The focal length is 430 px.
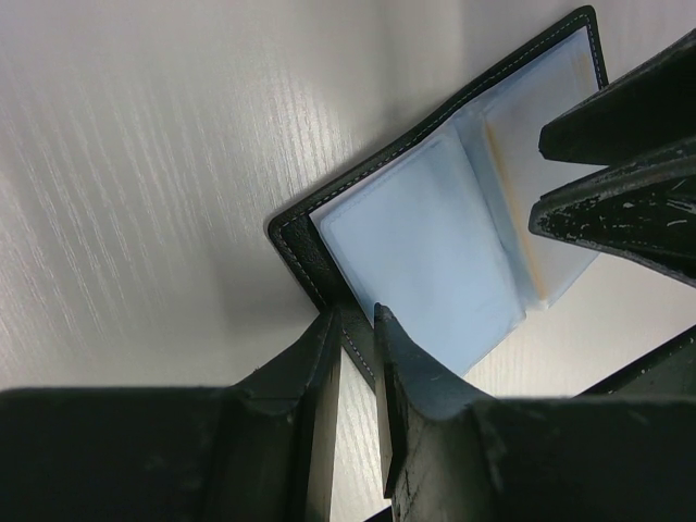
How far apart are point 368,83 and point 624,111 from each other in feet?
0.260

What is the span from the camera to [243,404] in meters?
0.040

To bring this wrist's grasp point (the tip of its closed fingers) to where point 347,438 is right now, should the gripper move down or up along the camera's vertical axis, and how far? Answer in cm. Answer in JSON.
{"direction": "down", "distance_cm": 5.3}

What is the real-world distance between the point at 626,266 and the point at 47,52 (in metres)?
0.268

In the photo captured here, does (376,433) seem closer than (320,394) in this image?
No

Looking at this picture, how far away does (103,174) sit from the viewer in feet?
0.361

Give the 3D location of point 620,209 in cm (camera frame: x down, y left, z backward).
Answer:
(-1.4, -7.0, -11.0)

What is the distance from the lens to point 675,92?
119 millimetres

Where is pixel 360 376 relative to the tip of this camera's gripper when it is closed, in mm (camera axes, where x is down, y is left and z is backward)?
(26, -2, -18)

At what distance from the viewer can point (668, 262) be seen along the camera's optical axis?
0.116 m

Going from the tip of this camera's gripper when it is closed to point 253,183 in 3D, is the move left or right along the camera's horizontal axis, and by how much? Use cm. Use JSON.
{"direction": "left", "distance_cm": 3.1}

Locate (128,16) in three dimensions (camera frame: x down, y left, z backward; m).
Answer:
(-0.061, 0.056, -0.104)

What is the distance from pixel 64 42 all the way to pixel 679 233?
160mm

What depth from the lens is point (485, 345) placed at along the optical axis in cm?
18.8

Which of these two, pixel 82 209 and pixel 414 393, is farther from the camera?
pixel 82 209

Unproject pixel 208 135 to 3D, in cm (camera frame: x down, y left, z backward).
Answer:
(-3.6, 4.1, -11.9)

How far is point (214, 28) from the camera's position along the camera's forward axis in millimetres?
113

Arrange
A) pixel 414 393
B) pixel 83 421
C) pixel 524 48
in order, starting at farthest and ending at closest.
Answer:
1. pixel 524 48
2. pixel 414 393
3. pixel 83 421

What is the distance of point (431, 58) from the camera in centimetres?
14.5

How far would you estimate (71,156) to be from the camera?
0.347 feet

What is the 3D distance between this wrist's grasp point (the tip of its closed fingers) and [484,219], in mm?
65

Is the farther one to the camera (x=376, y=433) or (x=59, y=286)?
(x=376, y=433)

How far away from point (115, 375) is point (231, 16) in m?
0.107

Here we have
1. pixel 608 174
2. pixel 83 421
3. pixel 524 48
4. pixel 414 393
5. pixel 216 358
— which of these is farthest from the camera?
pixel 524 48

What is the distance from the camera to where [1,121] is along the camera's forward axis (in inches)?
3.86

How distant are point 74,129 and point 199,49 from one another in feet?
0.125

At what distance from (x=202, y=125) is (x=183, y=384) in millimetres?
80
